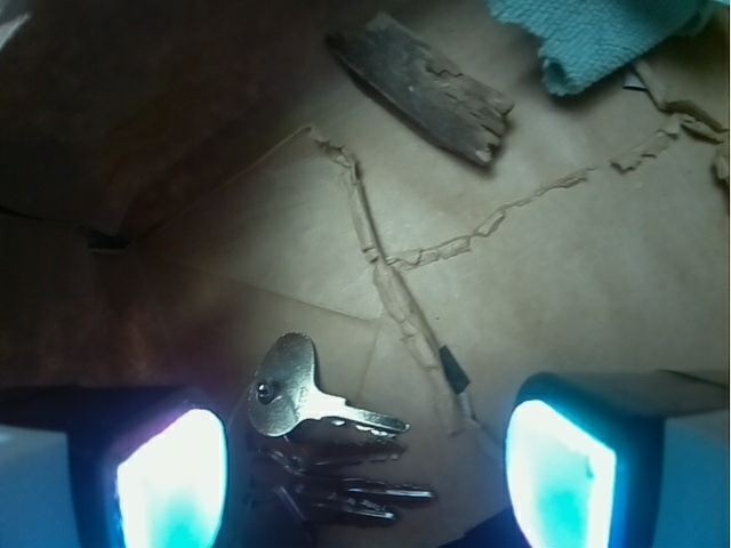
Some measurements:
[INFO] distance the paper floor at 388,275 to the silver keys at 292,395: 51 mm
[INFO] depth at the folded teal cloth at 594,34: 97 mm
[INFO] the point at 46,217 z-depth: 110 mm
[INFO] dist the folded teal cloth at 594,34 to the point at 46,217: 171 mm
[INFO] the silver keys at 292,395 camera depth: 126 mm
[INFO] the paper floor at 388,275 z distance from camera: 124 mm
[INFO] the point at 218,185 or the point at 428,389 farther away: the point at 218,185
